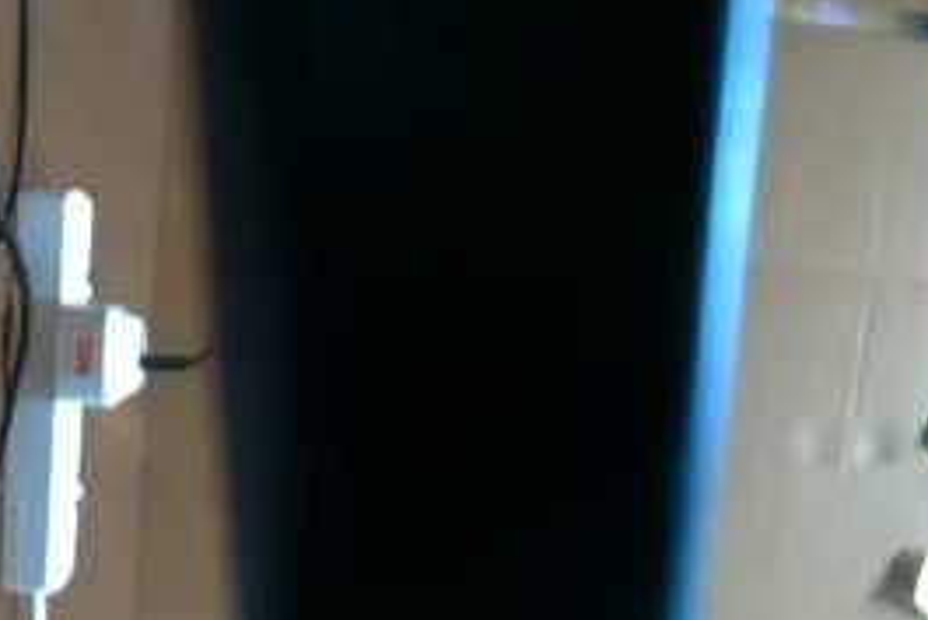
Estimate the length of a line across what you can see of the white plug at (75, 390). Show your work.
Actual size ≈ 19.8 cm
Edge pixels: (67, 574), (84, 193)
Size in pixels = √((84 - 67)² + (574 - 193)²) = 381 px
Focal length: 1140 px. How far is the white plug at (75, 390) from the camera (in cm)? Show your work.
Depth = focal length · actual size / size in pixels = 1140 · 19.8 / 381 = 59.2 cm
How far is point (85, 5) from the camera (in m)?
0.65
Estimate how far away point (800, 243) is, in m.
1.03
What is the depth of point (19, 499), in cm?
57.2
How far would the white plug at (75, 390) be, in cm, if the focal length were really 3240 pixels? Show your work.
Depth = focal length · actual size / size in pixels = 3240 · 19.8 / 381 = 168.4 cm
